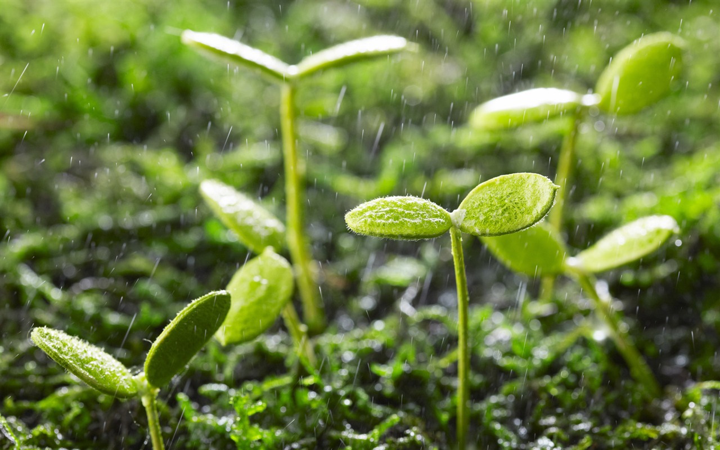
From this vantage point, how far off is the green stem at (297,216), in millimetres? Answer: Maybe 141mm.
Depth reading at the small leaf at (527,108), in millimetres? Answer: 131mm.
What is the distance between the camera and the green sprout at (290,134), in millimetres? Answer: It's about 137mm away.
Give me the direct distance from the green stem at (297,216) to the green sprout at (290,134). [millimetres] Answer: 17mm or so.
